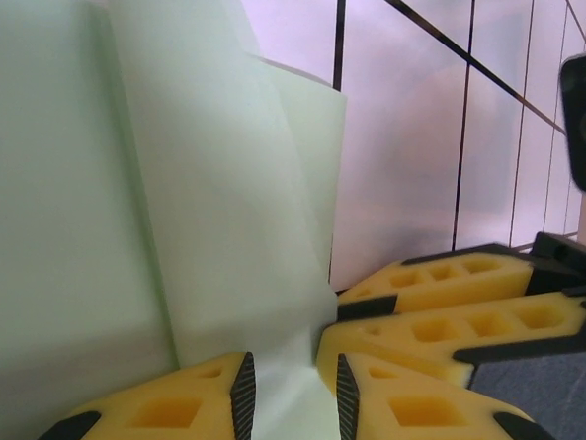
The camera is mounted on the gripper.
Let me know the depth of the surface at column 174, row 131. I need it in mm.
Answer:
The depth is 78 mm.
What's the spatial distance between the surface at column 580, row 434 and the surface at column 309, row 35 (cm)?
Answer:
Around 11.2 cm.
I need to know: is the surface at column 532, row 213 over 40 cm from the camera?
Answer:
No.
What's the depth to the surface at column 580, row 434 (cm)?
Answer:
Approximately 7.9 cm.
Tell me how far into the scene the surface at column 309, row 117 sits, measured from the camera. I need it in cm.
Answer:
The surface at column 309, row 117 sits about 10.9 cm away.
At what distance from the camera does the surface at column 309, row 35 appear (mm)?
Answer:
106 mm.
